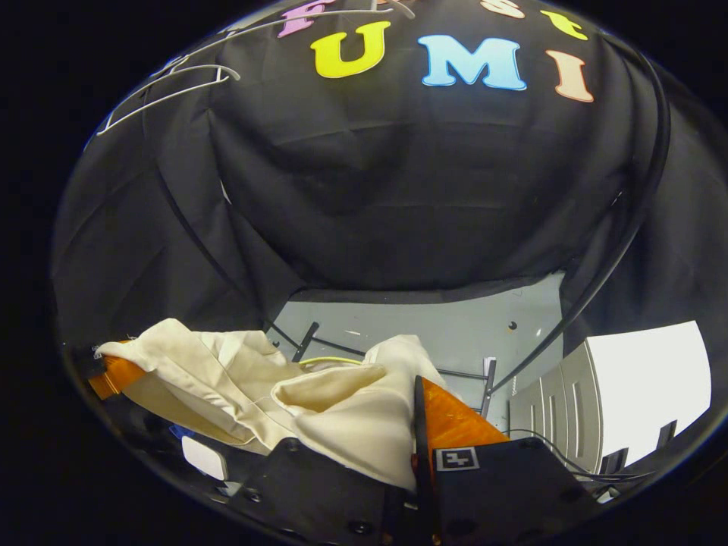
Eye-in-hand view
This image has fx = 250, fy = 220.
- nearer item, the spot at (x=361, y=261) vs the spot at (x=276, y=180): spot at (x=276, y=180)
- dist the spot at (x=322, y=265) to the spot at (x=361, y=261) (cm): 25.5
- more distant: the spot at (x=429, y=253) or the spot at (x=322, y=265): spot at (x=322, y=265)
